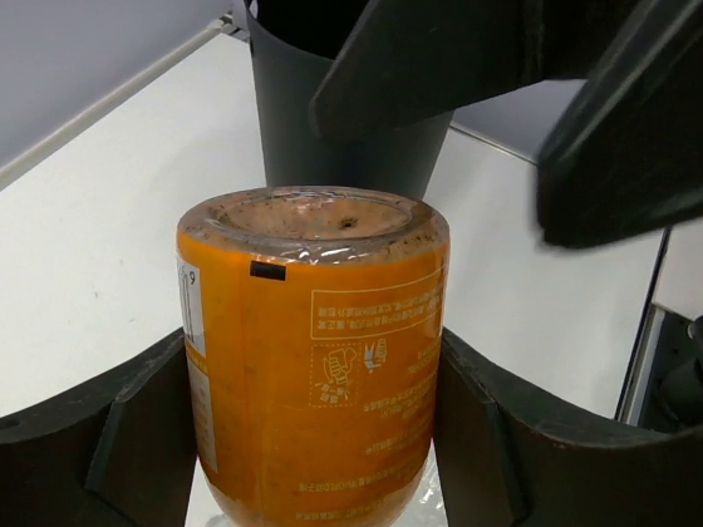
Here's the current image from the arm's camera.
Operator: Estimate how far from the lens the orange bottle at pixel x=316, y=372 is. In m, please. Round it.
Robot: About 0.10 metres from the camera.
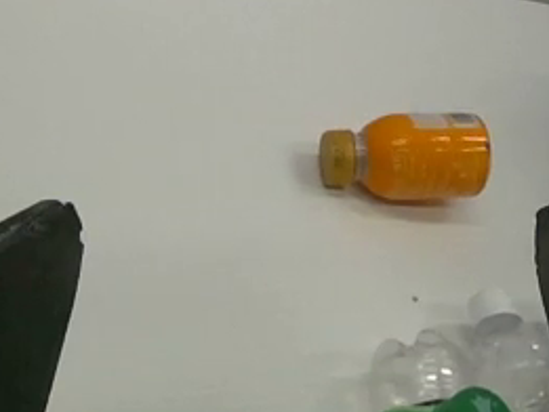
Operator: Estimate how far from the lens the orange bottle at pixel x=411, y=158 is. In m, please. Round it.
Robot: About 0.56 metres from the camera.
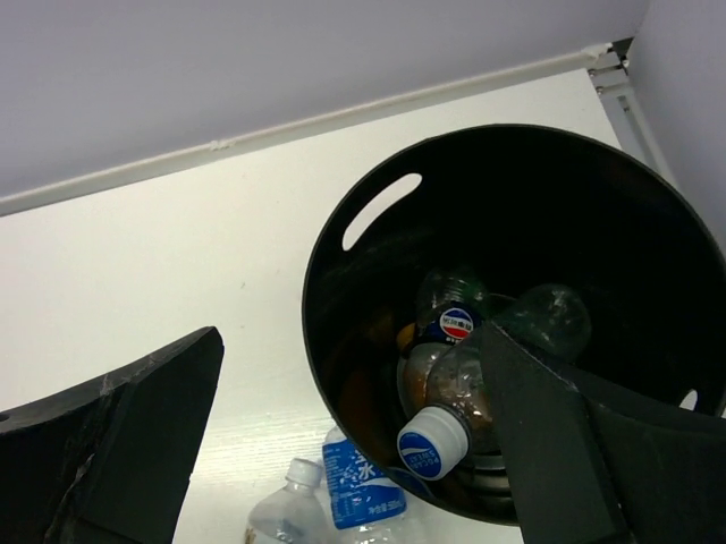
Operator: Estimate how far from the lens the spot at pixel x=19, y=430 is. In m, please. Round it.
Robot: About 0.07 metres from the camera.
